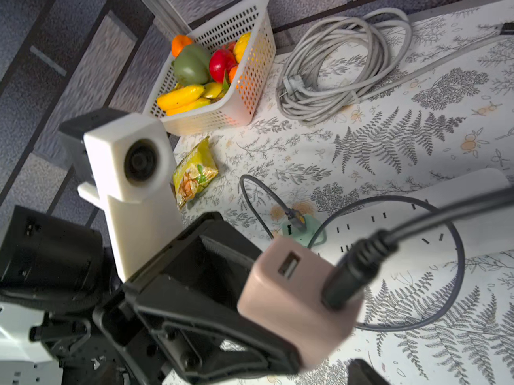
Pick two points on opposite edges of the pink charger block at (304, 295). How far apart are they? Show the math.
Physical size ≈ 3.4 cm
Endpoints: (273, 332), (331, 264)
Apparent size = sqrt((331 - 273)^2 + (332 - 264)^2) = 89 px
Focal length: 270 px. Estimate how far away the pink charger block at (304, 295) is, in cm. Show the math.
Depth = focal length * physical size / apparent size = 270 * 3.4 / 89 = 10.3 cm
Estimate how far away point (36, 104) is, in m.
0.585
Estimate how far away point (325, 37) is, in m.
0.497
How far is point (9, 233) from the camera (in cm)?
16.1
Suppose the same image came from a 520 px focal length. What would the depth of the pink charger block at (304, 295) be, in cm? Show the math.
Depth = focal length * physical size / apparent size = 520 * 3.4 / 89 = 19.9 cm
